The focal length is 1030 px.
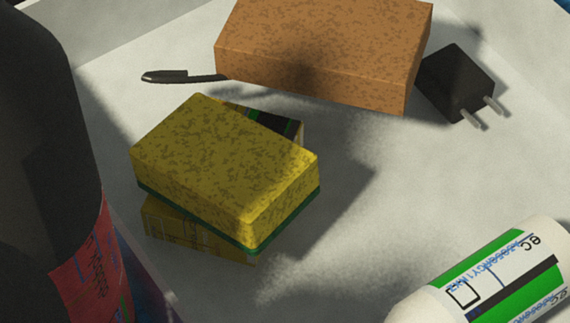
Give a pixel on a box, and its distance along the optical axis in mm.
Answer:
(328, 48), 599 mm

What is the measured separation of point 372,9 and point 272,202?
14.9cm

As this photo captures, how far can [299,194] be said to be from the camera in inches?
22.25

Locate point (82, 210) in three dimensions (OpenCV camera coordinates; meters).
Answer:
(-0.084, 0.021, 0.427)

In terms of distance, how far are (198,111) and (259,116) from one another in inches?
2.09

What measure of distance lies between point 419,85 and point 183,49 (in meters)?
0.162

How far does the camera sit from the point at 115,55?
0.702 meters

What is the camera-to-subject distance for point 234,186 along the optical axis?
1.809 feet

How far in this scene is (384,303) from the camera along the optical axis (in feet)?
1.943

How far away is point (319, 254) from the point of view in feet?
2.005

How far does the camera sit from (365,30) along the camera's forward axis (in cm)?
60.8

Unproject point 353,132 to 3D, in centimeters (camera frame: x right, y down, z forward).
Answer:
(4.4, -1.8, 66.3)

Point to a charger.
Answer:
[456, 85]

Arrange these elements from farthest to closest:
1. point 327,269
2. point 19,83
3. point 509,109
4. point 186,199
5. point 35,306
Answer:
1. point 509,109
2. point 327,269
3. point 186,199
4. point 19,83
5. point 35,306

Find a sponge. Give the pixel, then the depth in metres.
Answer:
[226, 172], 0.559 metres

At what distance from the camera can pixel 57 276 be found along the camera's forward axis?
437 millimetres

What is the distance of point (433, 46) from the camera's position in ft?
2.313

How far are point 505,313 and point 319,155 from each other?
168 millimetres

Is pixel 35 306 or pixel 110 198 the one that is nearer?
pixel 35 306
